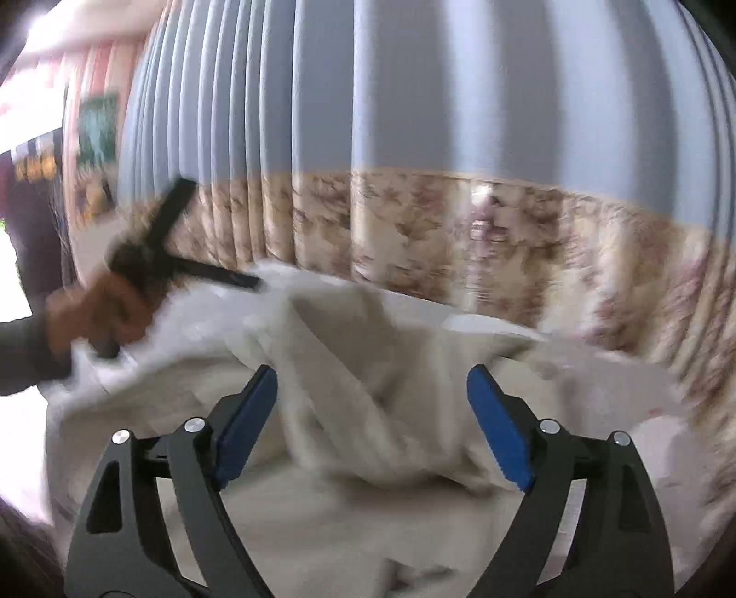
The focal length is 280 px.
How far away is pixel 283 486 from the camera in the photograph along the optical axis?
0.679 ft

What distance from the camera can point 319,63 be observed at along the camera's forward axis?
0.514 metres

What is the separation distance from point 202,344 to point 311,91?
0.611 meters

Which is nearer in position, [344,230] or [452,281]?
[452,281]

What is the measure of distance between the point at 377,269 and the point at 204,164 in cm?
84.0

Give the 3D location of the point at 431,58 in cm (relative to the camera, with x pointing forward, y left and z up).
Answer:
(41.2, -12.8, 47.5)

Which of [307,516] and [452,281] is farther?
[452,281]

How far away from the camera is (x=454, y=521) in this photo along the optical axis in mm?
171

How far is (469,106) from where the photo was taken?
430 millimetres

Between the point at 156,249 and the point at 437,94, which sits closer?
the point at 156,249

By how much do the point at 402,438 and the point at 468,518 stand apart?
0.097 meters

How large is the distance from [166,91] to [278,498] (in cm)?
173.8

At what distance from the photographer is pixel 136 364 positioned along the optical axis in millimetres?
342

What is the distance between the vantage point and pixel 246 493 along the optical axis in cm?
19.4

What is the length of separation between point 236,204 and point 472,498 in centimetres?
92.9

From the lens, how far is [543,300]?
21.25 inches

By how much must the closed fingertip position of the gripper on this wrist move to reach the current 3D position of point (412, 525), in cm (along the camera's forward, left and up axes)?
(4.4, -3.5, -15.1)

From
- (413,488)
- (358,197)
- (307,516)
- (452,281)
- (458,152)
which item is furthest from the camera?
(452,281)

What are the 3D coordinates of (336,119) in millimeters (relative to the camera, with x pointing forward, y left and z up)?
(591, 76, 425)

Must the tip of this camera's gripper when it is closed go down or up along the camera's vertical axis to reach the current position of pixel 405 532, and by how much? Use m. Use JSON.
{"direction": "down", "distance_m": 0.154}

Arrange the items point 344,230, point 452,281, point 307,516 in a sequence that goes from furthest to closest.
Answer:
point 344,230, point 452,281, point 307,516

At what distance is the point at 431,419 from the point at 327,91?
2.303 feet

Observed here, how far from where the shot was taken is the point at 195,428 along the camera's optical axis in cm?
6.7

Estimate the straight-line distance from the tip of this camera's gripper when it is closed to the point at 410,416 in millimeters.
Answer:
141

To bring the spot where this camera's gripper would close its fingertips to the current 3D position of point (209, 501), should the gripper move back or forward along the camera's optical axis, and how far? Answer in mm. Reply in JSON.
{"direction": "back", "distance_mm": 85}

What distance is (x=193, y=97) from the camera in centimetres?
79.7

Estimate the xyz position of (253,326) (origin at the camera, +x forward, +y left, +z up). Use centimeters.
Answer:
(45.9, 19.7, -5.4)
